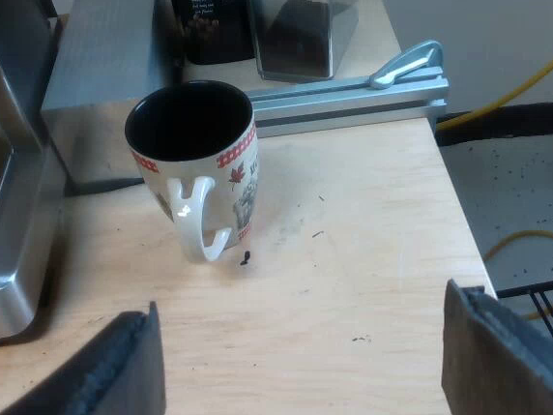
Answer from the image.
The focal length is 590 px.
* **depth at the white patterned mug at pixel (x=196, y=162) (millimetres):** 351
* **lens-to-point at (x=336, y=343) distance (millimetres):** 369
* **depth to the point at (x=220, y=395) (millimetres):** 353
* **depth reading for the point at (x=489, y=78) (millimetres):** 1328
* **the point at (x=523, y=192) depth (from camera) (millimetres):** 1440
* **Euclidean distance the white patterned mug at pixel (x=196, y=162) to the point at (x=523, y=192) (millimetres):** 1269
